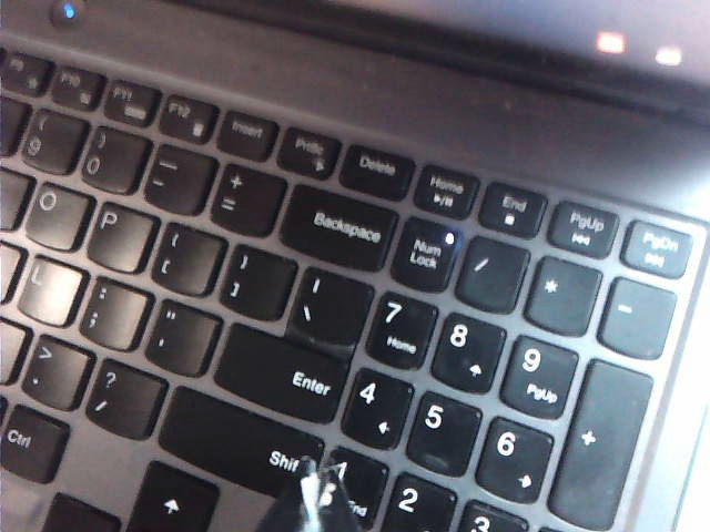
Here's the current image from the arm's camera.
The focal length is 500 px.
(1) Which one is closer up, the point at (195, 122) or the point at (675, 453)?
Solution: the point at (675, 453)
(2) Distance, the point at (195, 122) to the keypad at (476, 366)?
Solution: approximately 9.2cm
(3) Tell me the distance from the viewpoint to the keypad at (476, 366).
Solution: approximately 11.4cm
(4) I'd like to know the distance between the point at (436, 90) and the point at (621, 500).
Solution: approximately 10.0cm
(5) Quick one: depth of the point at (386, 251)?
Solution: approximately 12.0cm
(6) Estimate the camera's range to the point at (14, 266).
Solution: approximately 13.3cm
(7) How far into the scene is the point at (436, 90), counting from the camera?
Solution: approximately 12.1cm
